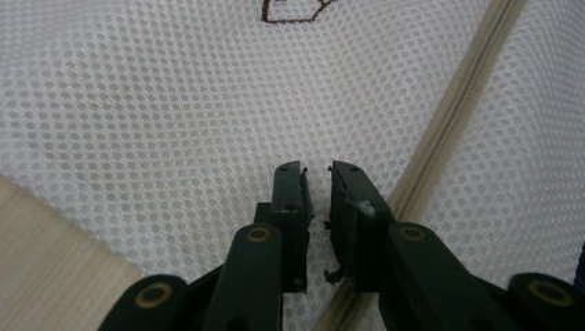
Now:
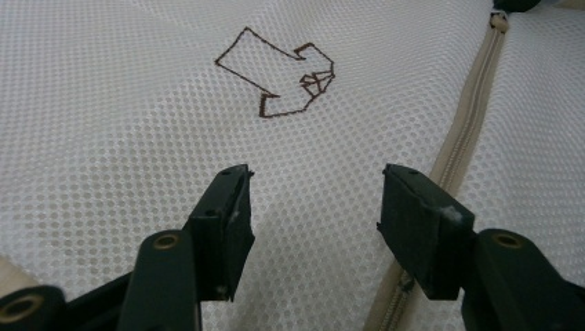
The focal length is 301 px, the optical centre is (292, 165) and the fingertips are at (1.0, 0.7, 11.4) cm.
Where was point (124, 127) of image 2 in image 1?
[104, 18]
